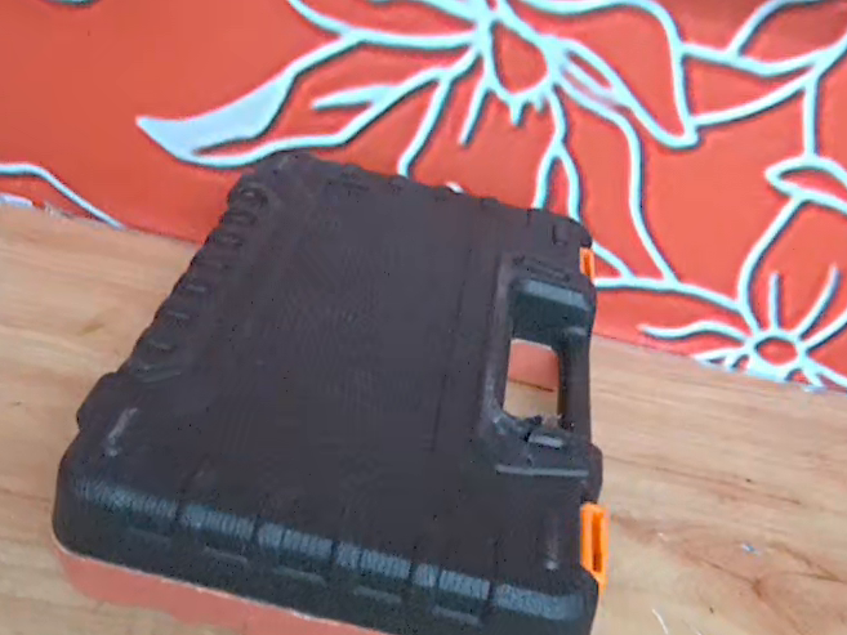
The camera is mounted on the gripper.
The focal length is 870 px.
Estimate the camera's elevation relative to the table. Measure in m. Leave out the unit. 0.268
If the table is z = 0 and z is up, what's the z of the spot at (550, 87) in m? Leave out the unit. 0.117
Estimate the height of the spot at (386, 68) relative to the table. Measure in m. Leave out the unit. 0.110
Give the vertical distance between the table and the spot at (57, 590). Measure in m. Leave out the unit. 0.000
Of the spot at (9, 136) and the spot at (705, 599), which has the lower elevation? spot at (705, 599)
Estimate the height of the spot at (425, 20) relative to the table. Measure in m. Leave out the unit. 0.136
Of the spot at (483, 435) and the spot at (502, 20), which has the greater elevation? spot at (502, 20)
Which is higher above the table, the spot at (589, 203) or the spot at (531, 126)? spot at (531, 126)
